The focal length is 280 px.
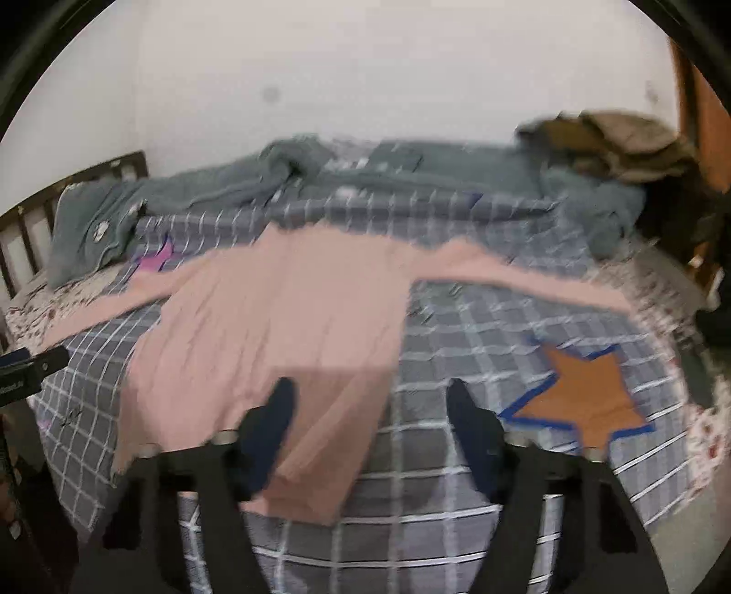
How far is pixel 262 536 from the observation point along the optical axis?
0.156 metres

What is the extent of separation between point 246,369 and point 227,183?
0.557 m

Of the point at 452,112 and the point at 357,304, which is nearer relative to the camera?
the point at 357,304

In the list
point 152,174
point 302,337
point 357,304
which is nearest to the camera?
point 302,337

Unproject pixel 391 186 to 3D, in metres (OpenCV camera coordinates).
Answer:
(0.041, -0.263, 0.556)

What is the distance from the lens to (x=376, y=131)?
2.652 ft

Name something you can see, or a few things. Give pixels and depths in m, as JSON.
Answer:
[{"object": "orange star", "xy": [590, 402], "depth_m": 0.194}]

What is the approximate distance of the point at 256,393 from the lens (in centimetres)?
22.3

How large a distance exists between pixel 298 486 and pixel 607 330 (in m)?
0.371

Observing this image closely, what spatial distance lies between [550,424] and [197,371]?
1.100 ft

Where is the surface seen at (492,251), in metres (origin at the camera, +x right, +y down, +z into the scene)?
(0.223, -0.110, 0.478)

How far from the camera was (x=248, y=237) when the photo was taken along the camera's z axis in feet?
1.837

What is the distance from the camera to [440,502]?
0.172 metres

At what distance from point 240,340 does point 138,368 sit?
13.7cm

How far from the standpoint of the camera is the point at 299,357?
257mm

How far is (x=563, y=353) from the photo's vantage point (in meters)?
0.244

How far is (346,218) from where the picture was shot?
55.9cm

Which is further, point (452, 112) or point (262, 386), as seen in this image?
point (452, 112)
